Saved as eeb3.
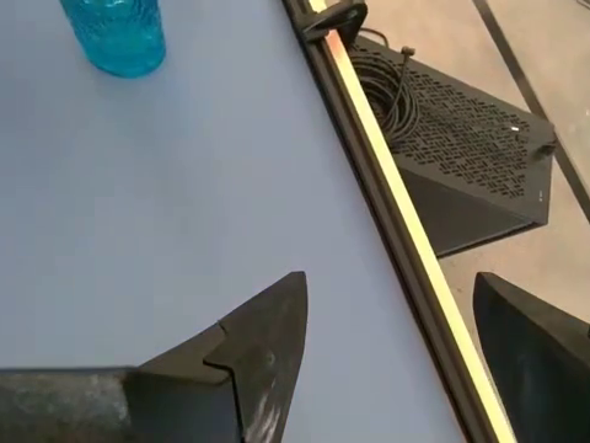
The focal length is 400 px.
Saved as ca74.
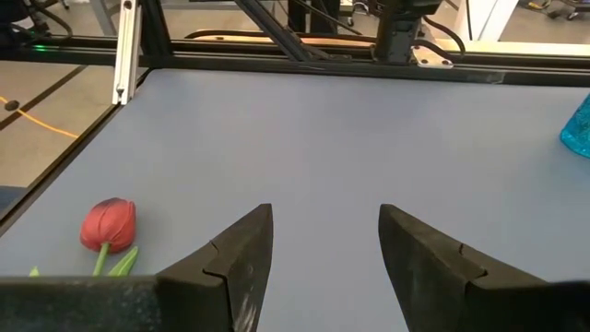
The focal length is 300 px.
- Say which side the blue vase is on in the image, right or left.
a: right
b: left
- a
